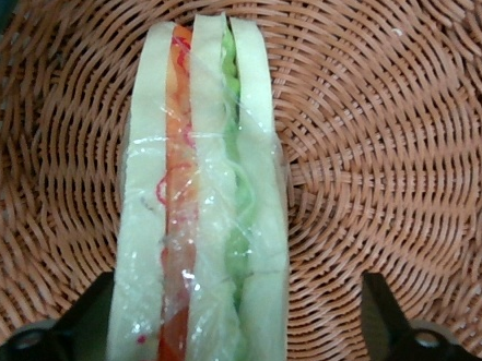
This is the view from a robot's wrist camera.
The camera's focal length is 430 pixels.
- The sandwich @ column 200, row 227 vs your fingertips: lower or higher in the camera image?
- In the camera image, the sandwich @ column 200, row 227 appears higher than the fingertips.
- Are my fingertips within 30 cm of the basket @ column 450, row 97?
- yes
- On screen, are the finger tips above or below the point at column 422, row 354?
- The finger tips appear above the point at column 422, row 354 in the picture.
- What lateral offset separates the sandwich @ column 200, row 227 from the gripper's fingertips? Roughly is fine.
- Something like 1 cm left.
